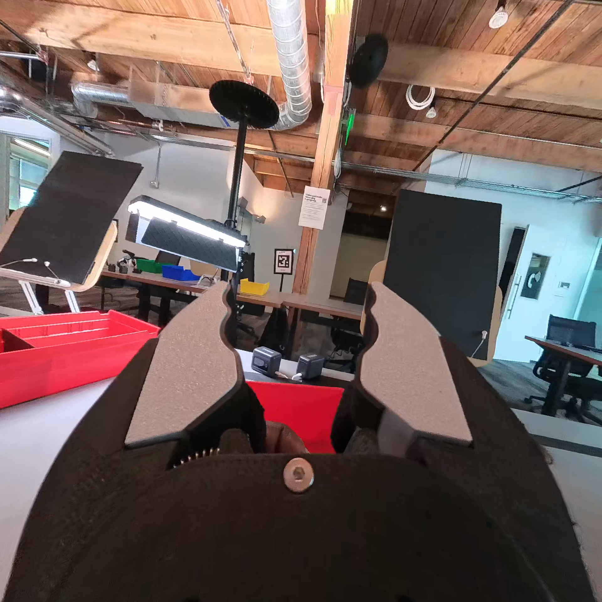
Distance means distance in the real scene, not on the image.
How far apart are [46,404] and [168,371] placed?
1.907 ft

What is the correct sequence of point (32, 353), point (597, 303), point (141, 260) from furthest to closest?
1. point (597, 303)
2. point (141, 260)
3. point (32, 353)

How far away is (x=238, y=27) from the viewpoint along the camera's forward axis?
2.720 metres

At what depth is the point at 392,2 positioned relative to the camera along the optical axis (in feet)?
7.406

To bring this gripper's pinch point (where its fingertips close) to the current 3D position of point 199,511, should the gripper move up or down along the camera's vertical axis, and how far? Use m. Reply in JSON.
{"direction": "down", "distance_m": 0.047}

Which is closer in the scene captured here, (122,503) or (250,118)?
(122,503)

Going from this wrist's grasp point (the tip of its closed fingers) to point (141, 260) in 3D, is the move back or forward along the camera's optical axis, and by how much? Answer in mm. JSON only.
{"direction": "forward", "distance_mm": 2255}

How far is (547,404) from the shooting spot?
219.6cm

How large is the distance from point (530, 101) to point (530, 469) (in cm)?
474.4

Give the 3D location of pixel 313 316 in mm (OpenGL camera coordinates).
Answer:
(99, -127, -2022)

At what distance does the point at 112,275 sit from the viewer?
195.4 centimetres

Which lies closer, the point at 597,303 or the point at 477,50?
the point at 477,50

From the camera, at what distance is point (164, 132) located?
424.4cm

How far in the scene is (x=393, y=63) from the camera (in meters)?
2.642

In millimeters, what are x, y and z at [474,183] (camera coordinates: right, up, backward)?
(2871, 1939, -4170)

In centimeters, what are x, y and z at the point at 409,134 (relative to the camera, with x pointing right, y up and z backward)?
(164.6, 254.5, -384.9)

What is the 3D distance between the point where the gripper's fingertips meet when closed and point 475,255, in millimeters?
727

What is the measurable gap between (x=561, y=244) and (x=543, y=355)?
3.223 m

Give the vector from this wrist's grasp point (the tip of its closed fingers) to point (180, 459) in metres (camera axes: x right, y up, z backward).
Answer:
(-0.028, -0.047, 0.084)

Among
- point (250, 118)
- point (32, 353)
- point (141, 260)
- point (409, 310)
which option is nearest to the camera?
point (409, 310)

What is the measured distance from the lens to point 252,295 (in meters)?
2.097

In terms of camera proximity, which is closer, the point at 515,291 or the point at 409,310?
the point at 409,310

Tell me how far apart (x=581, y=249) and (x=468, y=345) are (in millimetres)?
6005

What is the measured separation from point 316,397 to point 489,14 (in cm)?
358.8

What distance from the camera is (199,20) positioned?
2.747 metres

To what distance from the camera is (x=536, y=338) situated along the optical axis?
2351 millimetres

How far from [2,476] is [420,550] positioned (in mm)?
504
